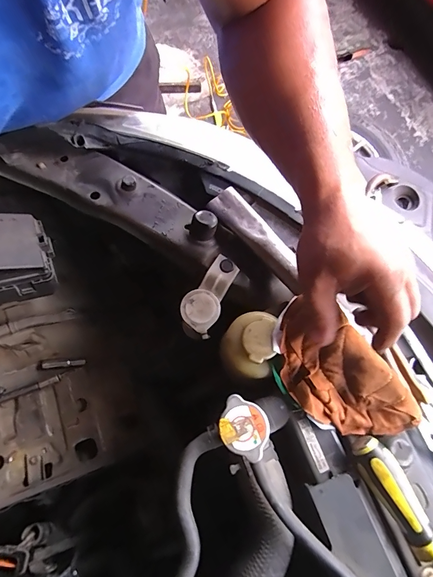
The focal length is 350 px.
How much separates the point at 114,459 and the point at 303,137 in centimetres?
49.2

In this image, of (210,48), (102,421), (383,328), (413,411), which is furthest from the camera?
(210,48)

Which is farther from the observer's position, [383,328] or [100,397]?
[100,397]

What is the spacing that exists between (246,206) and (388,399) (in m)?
0.26

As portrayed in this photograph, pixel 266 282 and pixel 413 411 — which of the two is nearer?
pixel 413 411

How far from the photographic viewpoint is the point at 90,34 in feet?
0.87

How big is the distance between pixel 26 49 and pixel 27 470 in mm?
517

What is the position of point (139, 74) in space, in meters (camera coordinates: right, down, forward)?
(-0.125, -0.346, 0.561)

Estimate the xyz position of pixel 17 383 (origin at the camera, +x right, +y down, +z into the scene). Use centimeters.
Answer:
(-31.0, 14.8, 53.9)

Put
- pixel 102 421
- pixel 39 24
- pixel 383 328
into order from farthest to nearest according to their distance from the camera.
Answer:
1. pixel 102 421
2. pixel 383 328
3. pixel 39 24

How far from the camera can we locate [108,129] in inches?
17.09

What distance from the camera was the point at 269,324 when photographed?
0.36 m

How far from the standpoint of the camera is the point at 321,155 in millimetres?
282

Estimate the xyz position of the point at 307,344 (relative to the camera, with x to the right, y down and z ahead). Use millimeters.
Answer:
(91, 56, 349)

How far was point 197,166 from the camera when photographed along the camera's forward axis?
432 millimetres

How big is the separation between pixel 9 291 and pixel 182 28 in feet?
7.62

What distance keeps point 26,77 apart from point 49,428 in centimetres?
45.4

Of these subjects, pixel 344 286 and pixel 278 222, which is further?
pixel 278 222

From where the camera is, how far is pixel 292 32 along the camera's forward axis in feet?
0.92

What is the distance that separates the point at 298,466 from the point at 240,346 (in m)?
0.13

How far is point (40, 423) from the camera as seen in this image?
1.691 feet

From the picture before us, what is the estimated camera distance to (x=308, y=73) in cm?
28.7

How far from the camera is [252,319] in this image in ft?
1.22
